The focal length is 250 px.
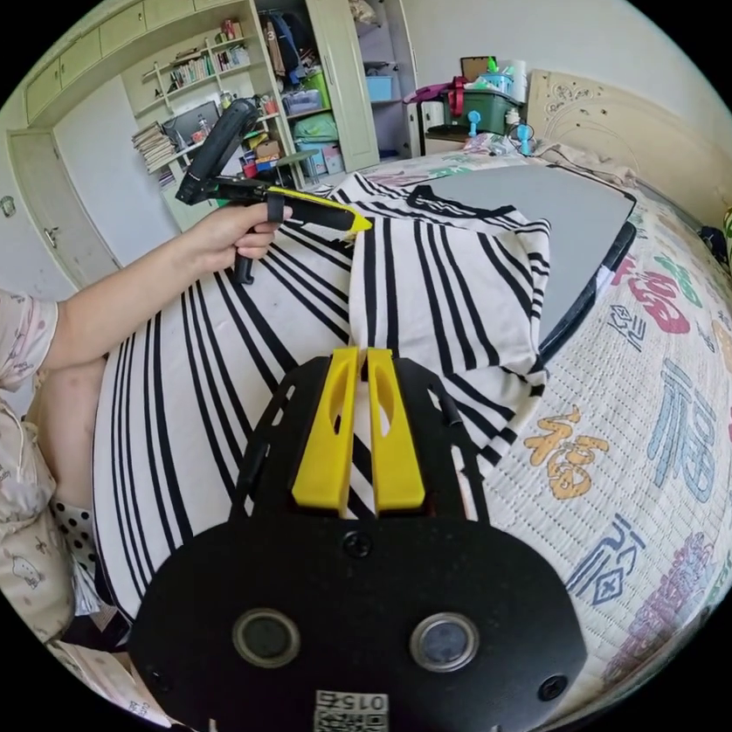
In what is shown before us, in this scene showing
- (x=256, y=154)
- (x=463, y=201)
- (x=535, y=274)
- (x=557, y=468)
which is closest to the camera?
(x=557, y=468)

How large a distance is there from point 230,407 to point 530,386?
318 mm

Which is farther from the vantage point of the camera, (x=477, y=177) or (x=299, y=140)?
(x=299, y=140)

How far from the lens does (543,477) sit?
0.181 meters

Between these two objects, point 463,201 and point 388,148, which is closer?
point 463,201

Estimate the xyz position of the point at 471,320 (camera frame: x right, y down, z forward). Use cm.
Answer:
(12.2, -5.2, 26.6)

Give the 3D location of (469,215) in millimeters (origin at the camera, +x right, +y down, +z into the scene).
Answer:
(217, -307, 423)

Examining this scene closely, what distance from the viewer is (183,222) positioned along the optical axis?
2069mm

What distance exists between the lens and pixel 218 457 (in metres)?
0.215

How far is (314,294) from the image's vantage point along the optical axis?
337 mm

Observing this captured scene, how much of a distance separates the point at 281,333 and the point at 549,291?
37.8cm

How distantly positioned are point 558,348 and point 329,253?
0.380 metres

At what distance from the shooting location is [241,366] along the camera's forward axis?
0.280 meters

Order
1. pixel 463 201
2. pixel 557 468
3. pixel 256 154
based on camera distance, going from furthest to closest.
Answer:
pixel 256 154, pixel 463 201, pixel 557 468

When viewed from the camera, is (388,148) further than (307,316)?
Yes

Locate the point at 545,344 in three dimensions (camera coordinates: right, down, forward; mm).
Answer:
(210, -23, 243)

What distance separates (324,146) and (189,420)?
3498 mm

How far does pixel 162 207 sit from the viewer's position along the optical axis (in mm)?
2190

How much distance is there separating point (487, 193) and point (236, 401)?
0.773 meters

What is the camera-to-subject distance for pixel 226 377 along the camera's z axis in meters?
0.273

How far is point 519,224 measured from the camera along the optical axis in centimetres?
38.0

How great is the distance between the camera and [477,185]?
0.590m

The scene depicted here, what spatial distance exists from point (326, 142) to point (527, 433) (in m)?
3.577
